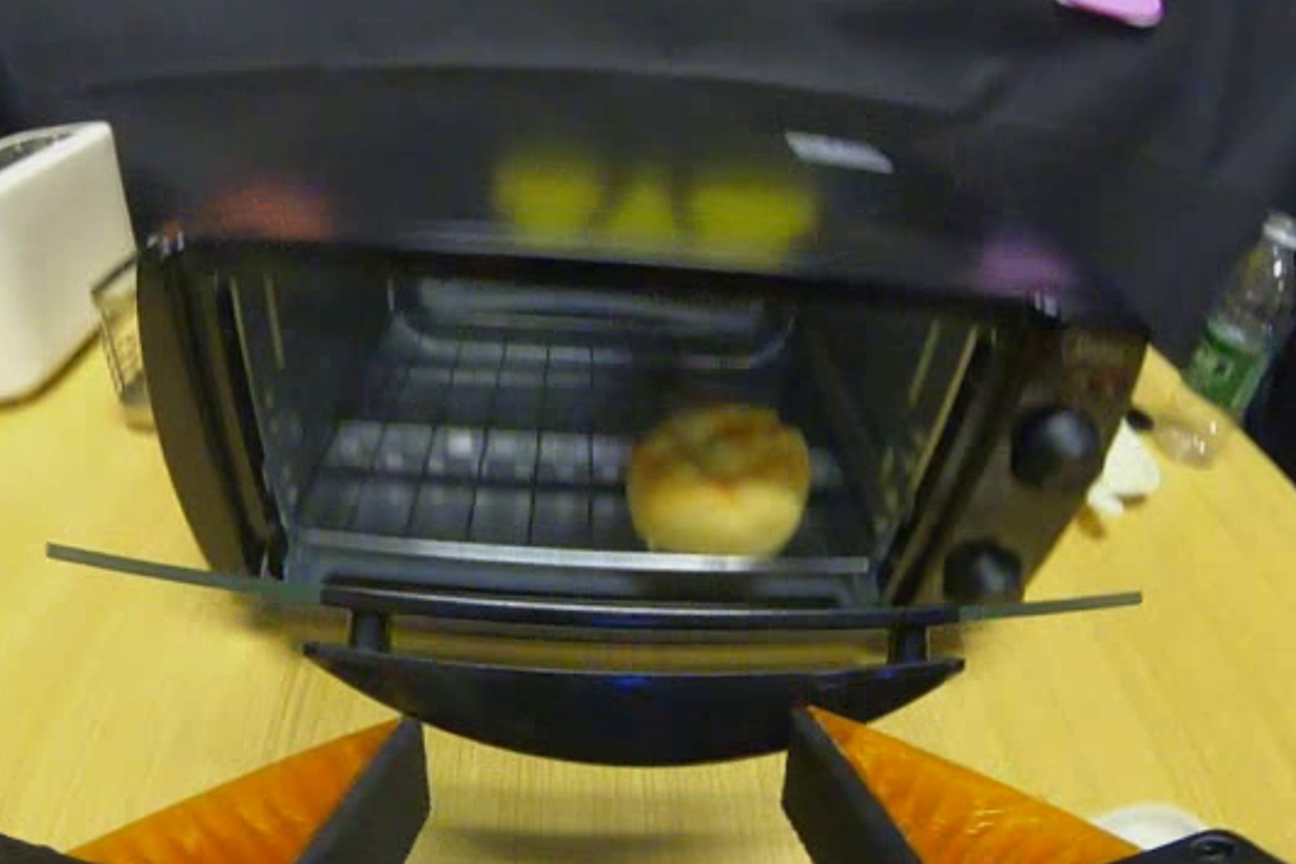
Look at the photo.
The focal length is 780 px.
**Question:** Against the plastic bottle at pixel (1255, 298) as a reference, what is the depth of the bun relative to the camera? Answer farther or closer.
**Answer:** Closer

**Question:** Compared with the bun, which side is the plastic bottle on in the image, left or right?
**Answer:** Right

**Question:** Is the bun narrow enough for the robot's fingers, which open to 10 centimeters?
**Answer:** Yes

